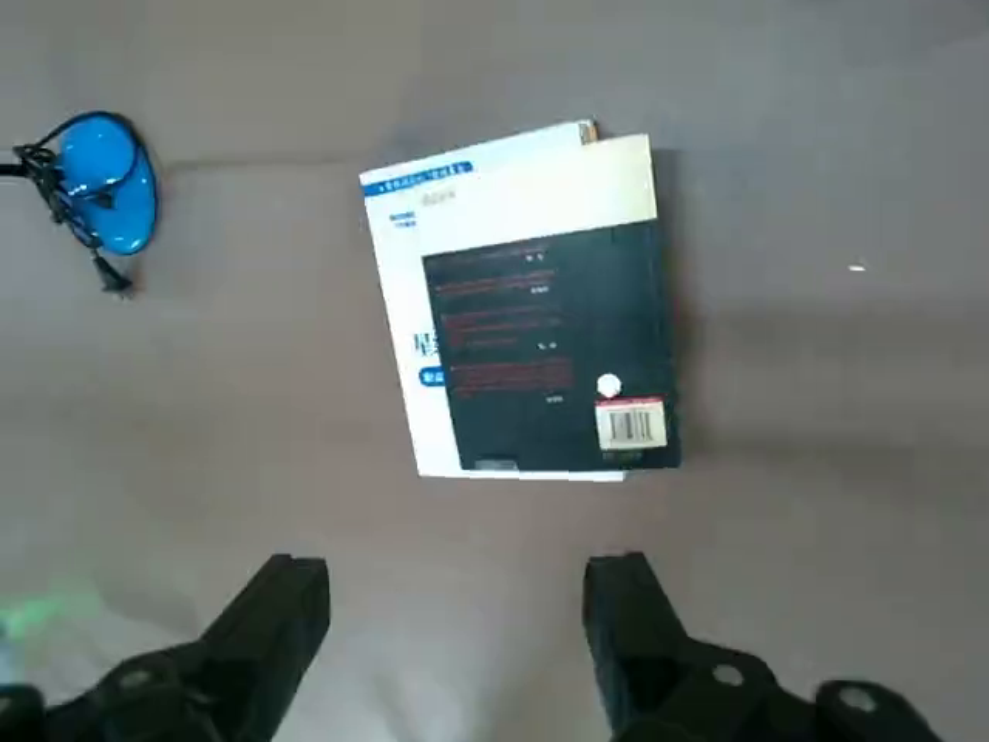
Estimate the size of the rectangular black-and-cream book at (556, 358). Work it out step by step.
Real span ~ 20.7 cm
Opposite edges: (530, 159), (571, 470)
Span in the image = sqrt((571 - 530)**2 + (470 - 159)**2) = 314 px
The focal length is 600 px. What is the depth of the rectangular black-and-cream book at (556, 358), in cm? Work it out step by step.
Distance from the camera = focal length * real span / span in the image = 600 * 20.7 / 314 = 39.6 cm
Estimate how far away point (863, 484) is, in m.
0.39
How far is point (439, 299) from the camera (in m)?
0.42
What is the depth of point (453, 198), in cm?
39.9
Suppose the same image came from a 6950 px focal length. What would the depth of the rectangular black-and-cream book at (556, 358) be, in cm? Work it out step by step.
Distance from the camera = focal length * real span / span in the image = 6950 * 20.7 / 314 = 458.2 cm
